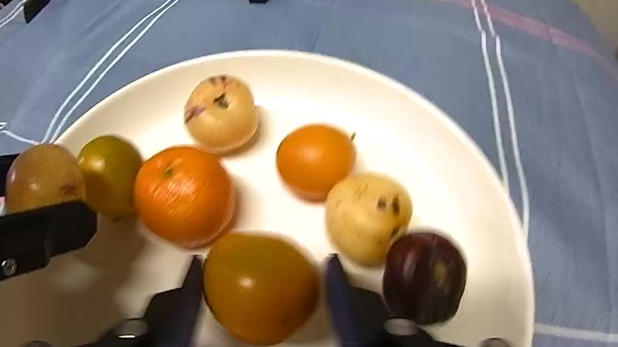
Prompt: Scanning sideways across the image, starting from which edge, left or right, would the dark fruit at [425, 269] turn up sooner?
Response: right

Prompt: If you sort the dark fruit at [425, 269] and the tan round fruit at [220, 107] by negative x ascending, which is at index 0, the tan round fruit at [220, 107] or the dark fruit at [425, 269]?
Response: the dark fruit

